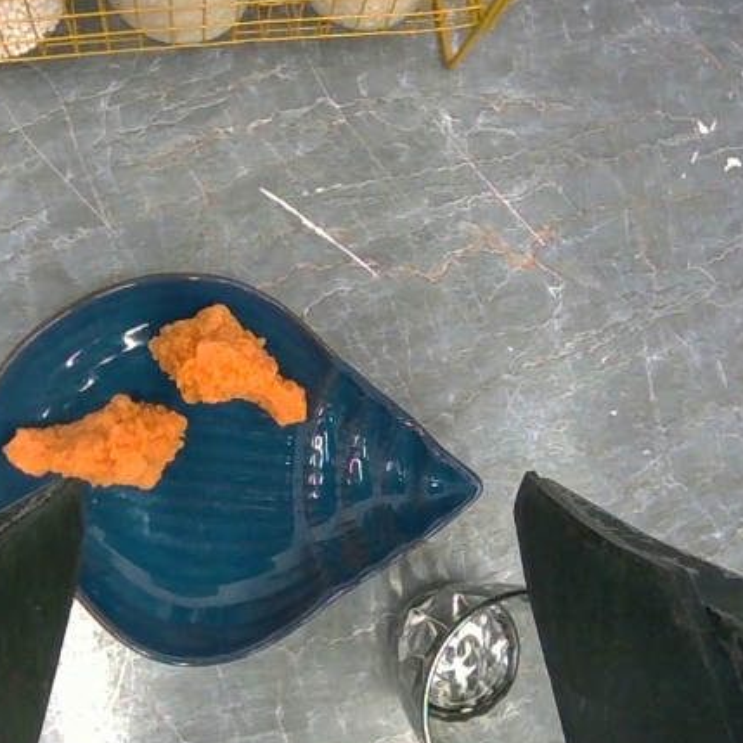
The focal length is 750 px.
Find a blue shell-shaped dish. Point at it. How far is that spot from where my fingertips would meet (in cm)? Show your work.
Where the fingertips would meet: pixel (299, 500), depth ≈ 14.9 cm
Blue shell-shaped dish: pixel (281, 510), depth ≈ 33.1 cm
Ahead = object depth - fingertip depth = 33.1 - 14.9 = 18.2 cm
Right of the fingertips ≈ -1.1 cm
Down from the fingertips ≈ 2.8 cm
Total distance = sqrt(ahead^2 + right^2 + down^2) = sqrt(18.2^2 + (-1.1)^2 + 2.8^2) = 18.4 cm
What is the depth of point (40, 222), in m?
0.342
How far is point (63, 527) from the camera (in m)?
0.134
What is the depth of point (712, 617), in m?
0.080
